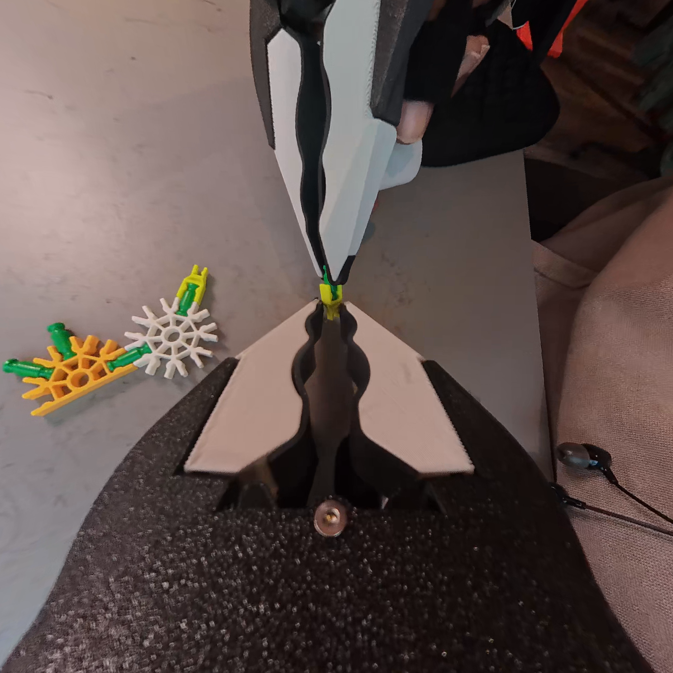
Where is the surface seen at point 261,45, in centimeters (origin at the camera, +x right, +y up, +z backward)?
(-3.3, 12.9, -12.8)

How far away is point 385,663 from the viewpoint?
0.124 ft

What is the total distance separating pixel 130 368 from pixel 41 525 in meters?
0.064

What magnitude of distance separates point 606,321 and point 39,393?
27.5 centimetres

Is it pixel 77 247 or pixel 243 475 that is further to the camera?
pixel 77 247

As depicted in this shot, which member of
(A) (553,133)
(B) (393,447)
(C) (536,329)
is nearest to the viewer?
(B) (393,447)

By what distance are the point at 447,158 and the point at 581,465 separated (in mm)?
205

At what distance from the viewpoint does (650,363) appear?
0.139 m

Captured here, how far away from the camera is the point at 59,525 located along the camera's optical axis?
0.110 meters

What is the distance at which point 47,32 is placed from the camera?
16.5 centimetres

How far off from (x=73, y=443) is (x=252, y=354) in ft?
0.295

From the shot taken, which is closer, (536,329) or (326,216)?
(326,216)

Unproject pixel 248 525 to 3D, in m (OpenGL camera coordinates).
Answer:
(-0.016, -0.033, -0.051)

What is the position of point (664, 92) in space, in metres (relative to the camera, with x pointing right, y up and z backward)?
(1.156, 0.861, -1.019)

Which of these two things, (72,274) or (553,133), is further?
(553,133)

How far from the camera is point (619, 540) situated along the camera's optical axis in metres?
0.131

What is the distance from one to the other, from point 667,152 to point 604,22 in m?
1.668

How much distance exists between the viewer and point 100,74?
166 mm

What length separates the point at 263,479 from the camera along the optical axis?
0.065m

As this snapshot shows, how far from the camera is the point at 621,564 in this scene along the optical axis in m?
0.129

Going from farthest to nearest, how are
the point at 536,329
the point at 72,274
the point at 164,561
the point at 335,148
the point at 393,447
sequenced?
the point at 536,329 > the point at 72,274 > the point at 335,148 > the point at 393,447 > the point at 164,561

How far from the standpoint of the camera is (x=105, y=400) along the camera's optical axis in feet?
0.409

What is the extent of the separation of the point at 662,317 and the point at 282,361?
0.181 m
